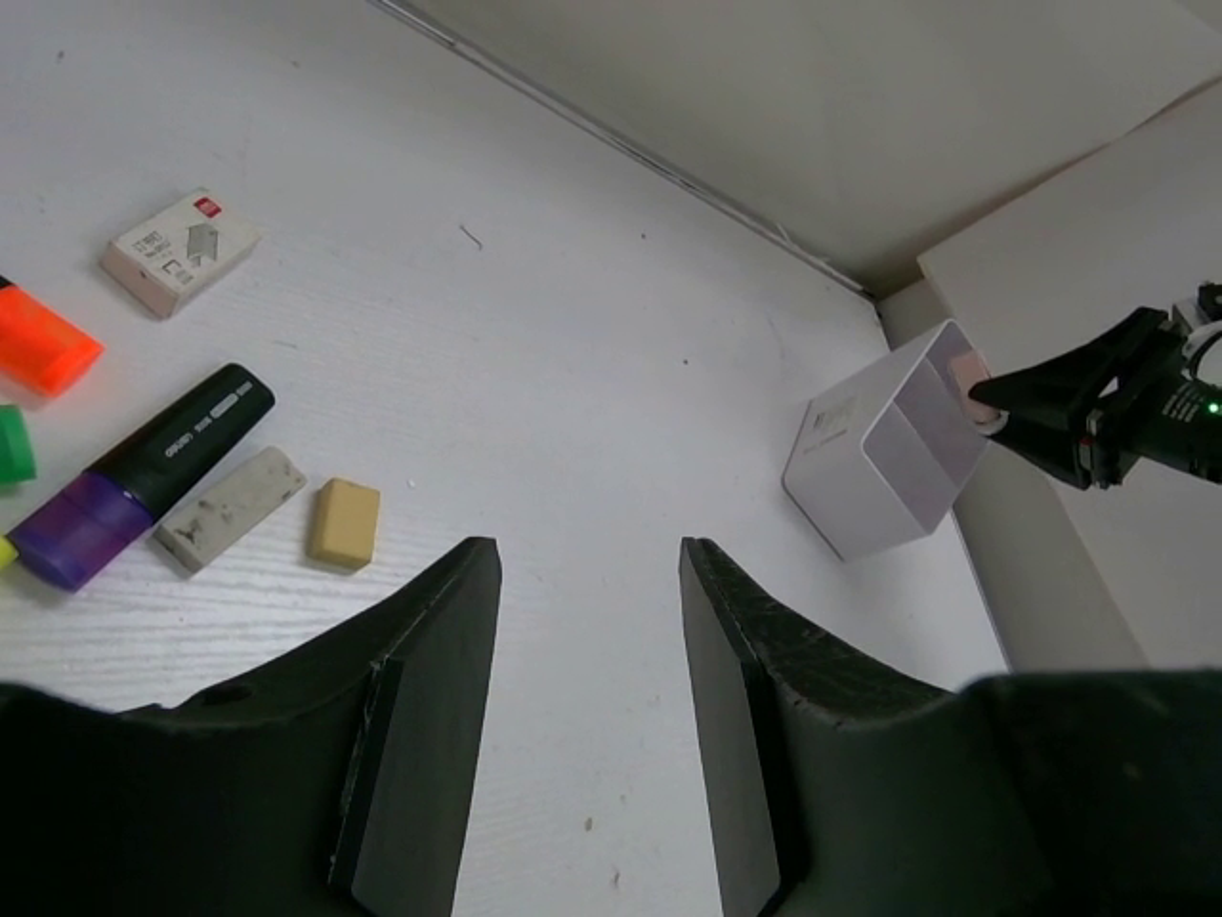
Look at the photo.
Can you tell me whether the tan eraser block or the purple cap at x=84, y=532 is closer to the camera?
the purple cap
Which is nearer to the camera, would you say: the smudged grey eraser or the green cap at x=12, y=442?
the green cap
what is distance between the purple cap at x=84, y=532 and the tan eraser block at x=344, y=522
around 0.089 meters
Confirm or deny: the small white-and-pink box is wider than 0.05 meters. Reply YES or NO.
NO
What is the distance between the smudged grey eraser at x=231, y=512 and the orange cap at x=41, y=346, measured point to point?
around 0.081 meters
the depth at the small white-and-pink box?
around 0.293 meters
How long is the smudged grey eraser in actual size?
around 0.055 meters
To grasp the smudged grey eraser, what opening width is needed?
around 0.021 meters
